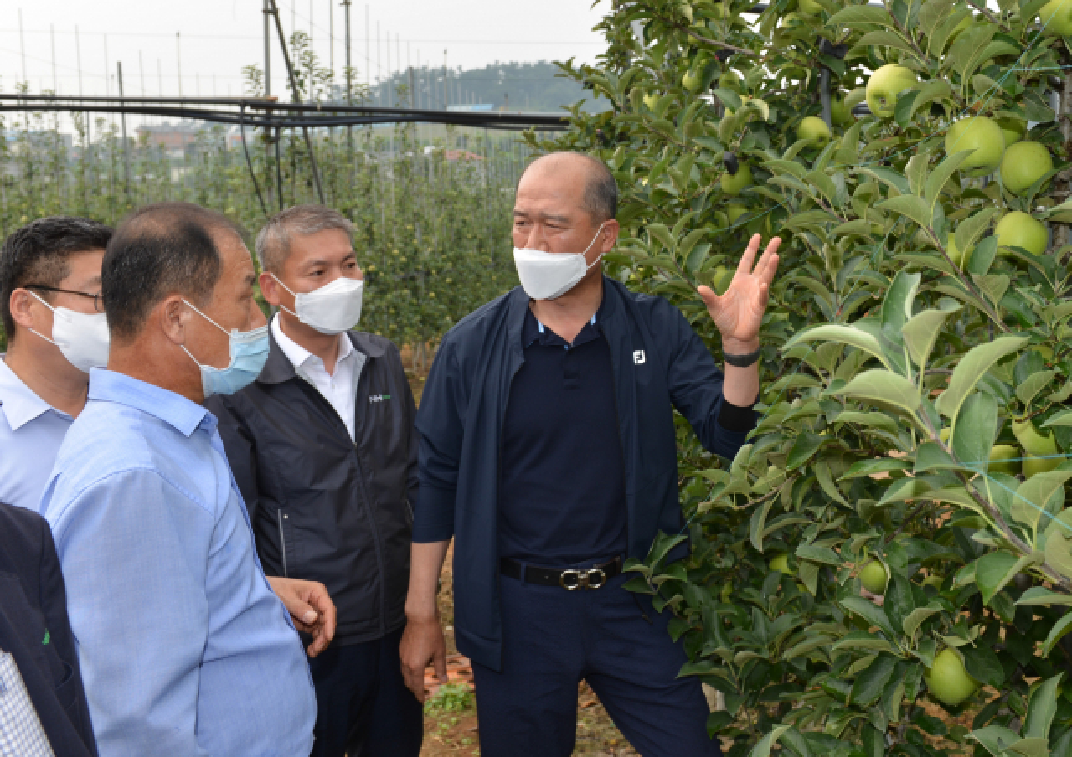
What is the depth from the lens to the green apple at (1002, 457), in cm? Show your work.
Opposite edges: (988, 461), (1021, 461)
Real span across the line of sight ≈ 4.8 cm
Span in the image = 1021 - 988 = 33 px
Focal length ≈ 850 px
Distance = focal length * real span / span in the image = 850 * 4.8 / 33 = 123.6 cm
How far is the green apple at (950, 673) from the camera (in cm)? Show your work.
Opposite edges: (935, 655), (964, 701)
Real span across the line of sight ≈ 7.8 cm
Span in the image = sqrt((964 - 935)^2 + (701 - 655)^2) = 54 px
Distance = focal length * real span / span in the image = 850 * 7.8 / 54 = 122.8 cm
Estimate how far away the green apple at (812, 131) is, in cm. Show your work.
Opposite edges: (799, 122), (830, 140)
Real span across the line of sight ≈ 8.0 cm
Span in the image = sqrt((830 - 799)^2 + (140 - 122)^2) = 36 px
Distance = focal length * real span / span in the image = 850 * 8.0 / 36 = 188.9 cm
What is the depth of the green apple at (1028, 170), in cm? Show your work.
Opposite edges: (1001, 182), (1045, 147)
Real span across the line of sight ≈ 8.1 cm
Span in the image = sqrt((1045 - 1001)^2 + (182 - 147)^2) = 56 px
Distance = focal length * real span / span in the image = 850 * 8.1 / 56 = 122.9 cm
